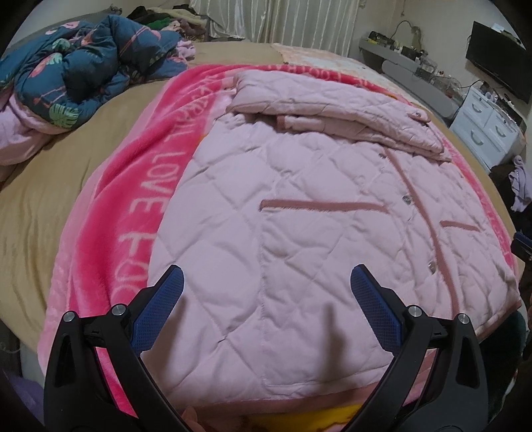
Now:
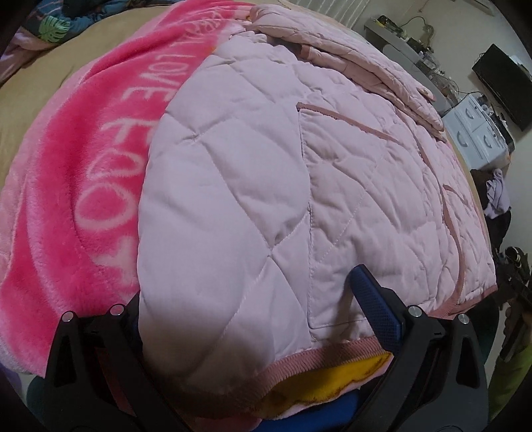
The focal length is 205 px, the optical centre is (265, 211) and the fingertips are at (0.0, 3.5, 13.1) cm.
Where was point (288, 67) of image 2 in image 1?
[261, 152]
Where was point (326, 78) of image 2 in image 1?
[302, 150]
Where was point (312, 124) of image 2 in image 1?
[270, 224]
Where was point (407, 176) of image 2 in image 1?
[372, 247]
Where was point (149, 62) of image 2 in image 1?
[147, 166]
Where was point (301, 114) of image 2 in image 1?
[263, 213]
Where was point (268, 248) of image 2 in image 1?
[222, 335]
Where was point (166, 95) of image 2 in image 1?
[162, 205]
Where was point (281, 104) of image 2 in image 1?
[243, 210]
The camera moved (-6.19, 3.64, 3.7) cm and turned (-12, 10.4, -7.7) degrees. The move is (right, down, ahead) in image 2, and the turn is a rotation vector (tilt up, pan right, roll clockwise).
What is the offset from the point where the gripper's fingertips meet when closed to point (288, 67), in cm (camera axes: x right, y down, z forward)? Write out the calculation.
In image 1: (261, 152)
Lens distortion: too large to triangulate
Estimated depth ≈ 18.9 cm
Right of the camera ≈ 2.6 cm
Down from the camera ≈ -16.3 cm
From the fingertips = (right, down, depth) - fingertips = (2.6, -16.3, 18.9) - (0.0, 3.5, 13.1) = (2.6, -19.8, 5.8) cm
If I closed now, would that point be between the fingertips? no
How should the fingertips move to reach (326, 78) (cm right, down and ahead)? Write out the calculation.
In image 1: (302, 150)
Lens distortion: too large to triangulate
Estimated depth ≈ 21.0 cm
Right of the camera ≈ 7.6 cm
Down from the camera ≈ -16.7 cm
From the fingertips = (right, down, depth) - fingertips = (7.6, -16.7, 21.0) - (0.0, 3.5, 13.1) = (7.6, -20.2, 7.9) cm
If I closed now, would that point be between the fingertips? no
